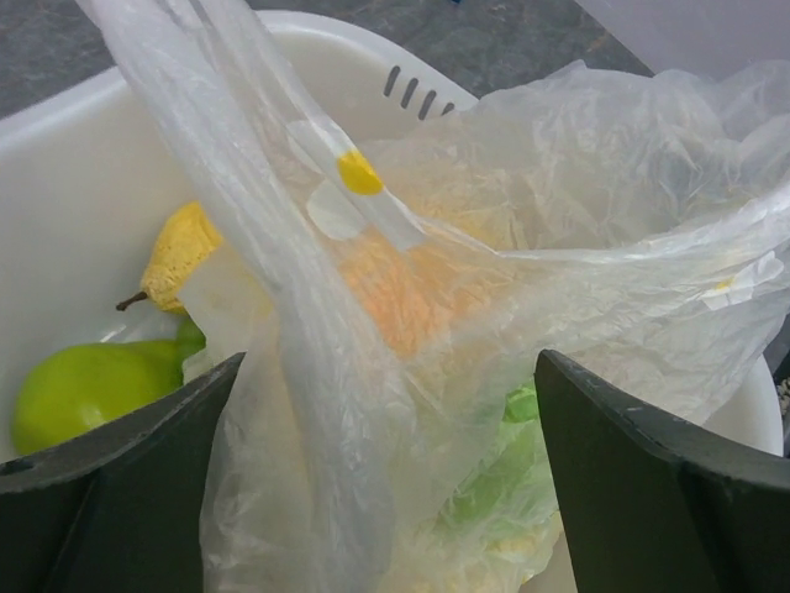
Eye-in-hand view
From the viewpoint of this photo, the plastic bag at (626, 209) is 183 mm away.
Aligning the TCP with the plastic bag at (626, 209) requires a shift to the right.
